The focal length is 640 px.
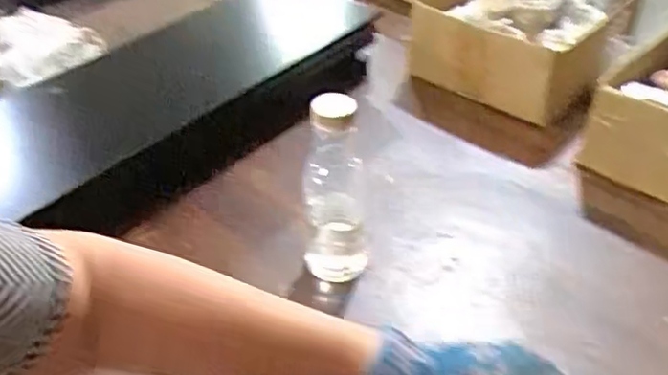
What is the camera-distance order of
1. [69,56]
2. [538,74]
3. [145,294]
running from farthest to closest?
[69,56] → [538,74] → [145,294]

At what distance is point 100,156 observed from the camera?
38.14 inches

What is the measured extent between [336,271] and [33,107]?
0.57m

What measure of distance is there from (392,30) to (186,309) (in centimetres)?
79.5

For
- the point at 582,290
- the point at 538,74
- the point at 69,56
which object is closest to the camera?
the point at 582,290

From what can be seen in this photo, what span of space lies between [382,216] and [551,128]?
0.966 feet

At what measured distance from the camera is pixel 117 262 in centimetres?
40.2

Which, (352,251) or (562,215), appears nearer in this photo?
(352,251)

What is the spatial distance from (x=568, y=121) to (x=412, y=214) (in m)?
0.28

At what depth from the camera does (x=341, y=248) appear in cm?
68.3

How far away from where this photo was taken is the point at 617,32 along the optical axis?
2.959 ft

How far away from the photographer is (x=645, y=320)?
0.63 metres

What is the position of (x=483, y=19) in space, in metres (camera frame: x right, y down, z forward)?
(0.222, -0.249, 0.941)

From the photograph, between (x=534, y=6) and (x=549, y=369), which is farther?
(x=534, y=6)

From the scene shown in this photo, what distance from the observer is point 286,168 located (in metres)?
0.83

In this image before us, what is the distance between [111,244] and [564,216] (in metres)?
0.54

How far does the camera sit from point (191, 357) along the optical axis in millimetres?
404

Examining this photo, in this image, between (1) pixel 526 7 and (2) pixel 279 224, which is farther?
(1) pixel 526 7

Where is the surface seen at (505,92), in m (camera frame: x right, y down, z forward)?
(0.270, -0.150, 1.001)

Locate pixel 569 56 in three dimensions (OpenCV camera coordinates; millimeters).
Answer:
(327, -181, 880)

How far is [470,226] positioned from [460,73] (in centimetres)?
36.7

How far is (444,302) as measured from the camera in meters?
0.67

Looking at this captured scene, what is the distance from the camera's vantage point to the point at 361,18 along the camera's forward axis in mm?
1036
